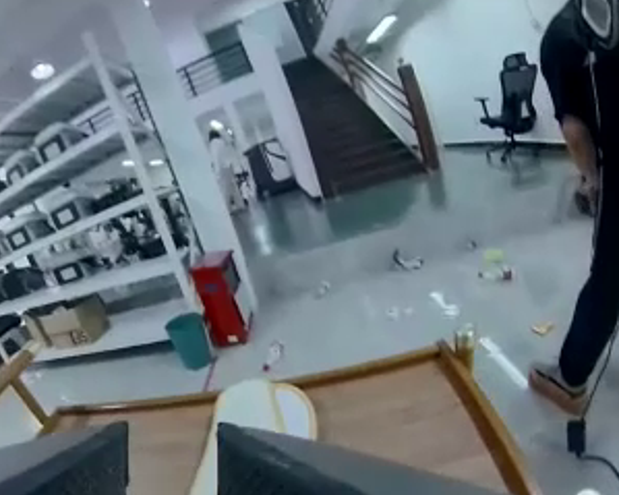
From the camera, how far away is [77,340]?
1.72 meters

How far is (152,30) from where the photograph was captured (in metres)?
1.72

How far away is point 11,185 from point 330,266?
2.36 metres

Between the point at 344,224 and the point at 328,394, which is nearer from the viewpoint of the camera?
the point at 328,394

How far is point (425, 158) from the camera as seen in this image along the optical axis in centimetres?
407.6

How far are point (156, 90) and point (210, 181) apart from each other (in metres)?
0.72

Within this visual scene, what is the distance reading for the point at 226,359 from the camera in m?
1.66

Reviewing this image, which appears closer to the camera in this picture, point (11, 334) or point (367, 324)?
point (367, 324)

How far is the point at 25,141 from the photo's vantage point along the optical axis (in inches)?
65.34

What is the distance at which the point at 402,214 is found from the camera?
8.594 feet

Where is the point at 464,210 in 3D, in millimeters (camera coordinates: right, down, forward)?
(1121, -268, 2376)

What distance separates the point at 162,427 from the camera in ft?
1.18

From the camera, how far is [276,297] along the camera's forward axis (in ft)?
7.51

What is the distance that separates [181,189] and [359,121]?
12.902 feet

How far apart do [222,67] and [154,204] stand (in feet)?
23.15

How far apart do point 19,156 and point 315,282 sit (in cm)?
226.0

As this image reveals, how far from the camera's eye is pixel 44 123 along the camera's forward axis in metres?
1.58

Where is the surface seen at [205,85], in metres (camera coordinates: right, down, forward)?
(-2.276, -4.088, 7.172)

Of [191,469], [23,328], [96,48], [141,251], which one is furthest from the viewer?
[23,328]

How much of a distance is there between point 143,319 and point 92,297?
43.7cm

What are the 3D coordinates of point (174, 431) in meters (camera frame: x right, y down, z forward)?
(-0.163, 0.250, 0.352)

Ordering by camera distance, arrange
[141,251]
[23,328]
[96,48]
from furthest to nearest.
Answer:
[23,328], [141,251], [96,48]

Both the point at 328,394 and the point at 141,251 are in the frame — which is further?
the point at 141,251
